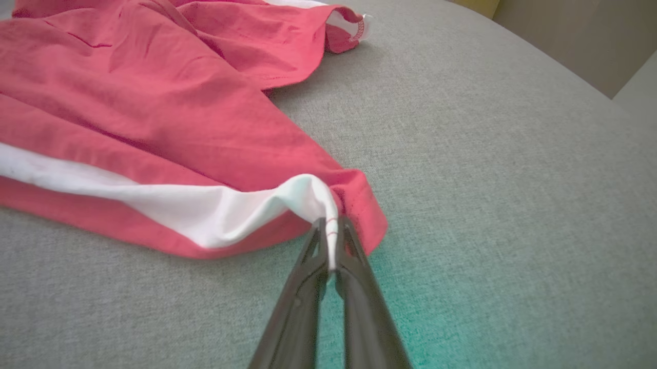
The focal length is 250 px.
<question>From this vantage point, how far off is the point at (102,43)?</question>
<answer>18.4 centimeters</answer>
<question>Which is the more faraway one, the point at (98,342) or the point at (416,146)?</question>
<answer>the point at (416,146)</answer>
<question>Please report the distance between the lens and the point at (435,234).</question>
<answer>12.9 centimeters</answer>
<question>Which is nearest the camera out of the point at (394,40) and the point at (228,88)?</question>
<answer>the point at (228,88)</answer>
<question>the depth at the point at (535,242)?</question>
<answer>13.1 centimeters</answer>
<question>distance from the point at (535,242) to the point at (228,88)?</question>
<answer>19.1 centimeters</answer>
